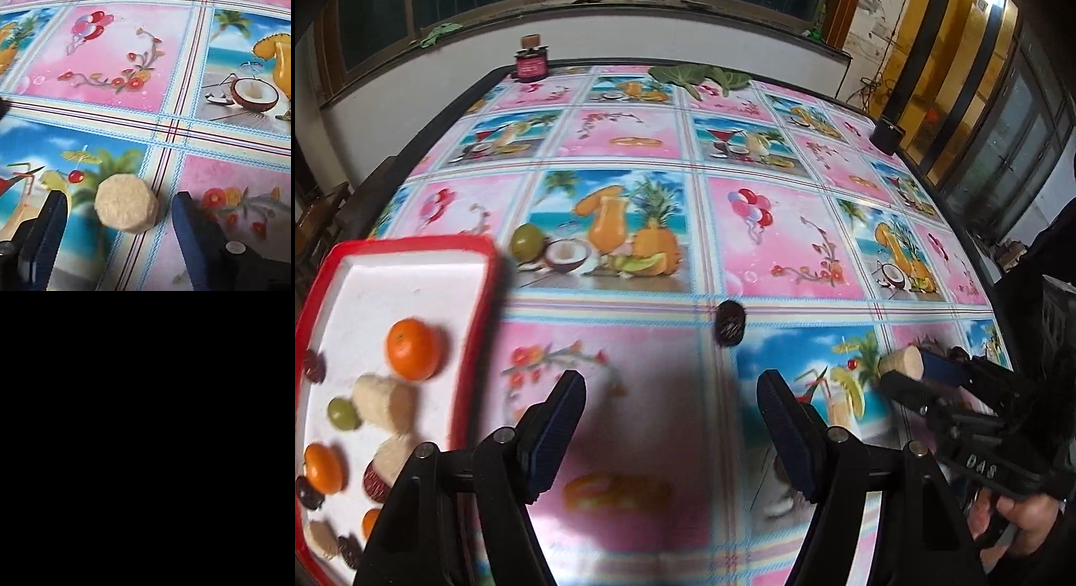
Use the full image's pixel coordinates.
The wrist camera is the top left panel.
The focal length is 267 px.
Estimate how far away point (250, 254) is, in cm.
6.9
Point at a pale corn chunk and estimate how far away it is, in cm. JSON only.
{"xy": [127, 203], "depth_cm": 11.1}
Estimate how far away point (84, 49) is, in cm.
22.1
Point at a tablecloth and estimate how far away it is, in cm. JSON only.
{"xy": [263, 178], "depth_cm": 12.8}
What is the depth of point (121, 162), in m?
0.153
